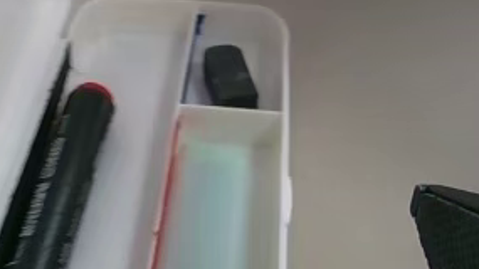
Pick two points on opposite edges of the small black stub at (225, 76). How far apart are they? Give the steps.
Physical size ≈ 1.6 cm
Edge pixels: (204, 76), (251, 76)
Size in pixels = 251 - 204 = 47 px
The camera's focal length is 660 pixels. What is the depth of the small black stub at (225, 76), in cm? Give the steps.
Distance = focal length * physical size / size in pixels = 660 * 1.6 / 47 = 22.5 cm
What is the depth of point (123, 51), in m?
0.242
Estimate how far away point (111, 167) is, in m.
0.206
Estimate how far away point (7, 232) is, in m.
0.176
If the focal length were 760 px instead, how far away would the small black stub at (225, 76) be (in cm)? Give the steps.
Distance = focal length * physical size / size in pixels = 760 * 1.6 / 47 = 25.9 cm
